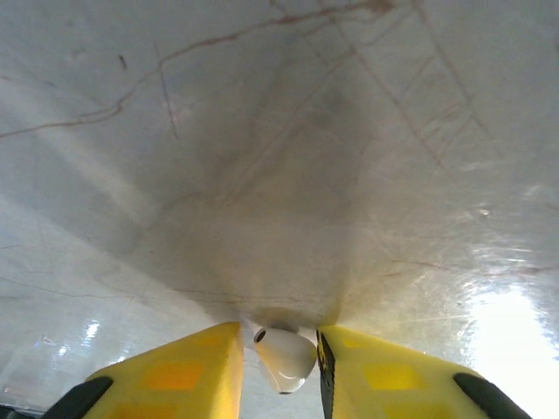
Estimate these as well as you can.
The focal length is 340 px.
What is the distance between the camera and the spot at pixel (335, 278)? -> 7 cm
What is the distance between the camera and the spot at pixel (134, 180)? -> 6 cm
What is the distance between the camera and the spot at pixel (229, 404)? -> 7 cm
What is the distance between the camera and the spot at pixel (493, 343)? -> 8 cm
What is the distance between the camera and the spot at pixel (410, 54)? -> 4 cm
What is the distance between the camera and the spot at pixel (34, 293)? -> 10 cm
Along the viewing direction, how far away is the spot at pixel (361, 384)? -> 6 cm
